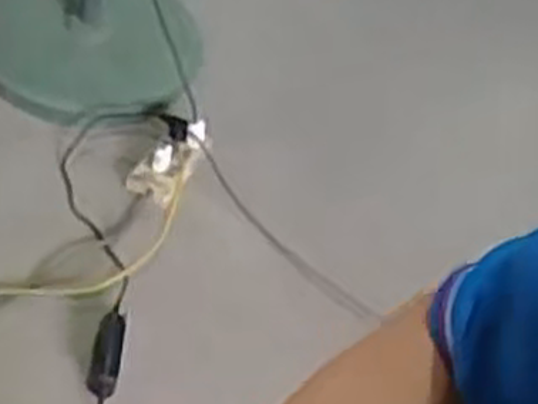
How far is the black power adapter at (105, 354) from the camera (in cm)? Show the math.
Endpoints: (118, 306), (99, 401)
Physical size ≈ 13.9 cm
Size in the image = √((118 − 99)² + (401 − 306)²) = 97 px
Focal length ≈ 1090 px
Distance = focal length × physical size / size in the image = 1090 × 13.9 / 97 = 156.2 cm
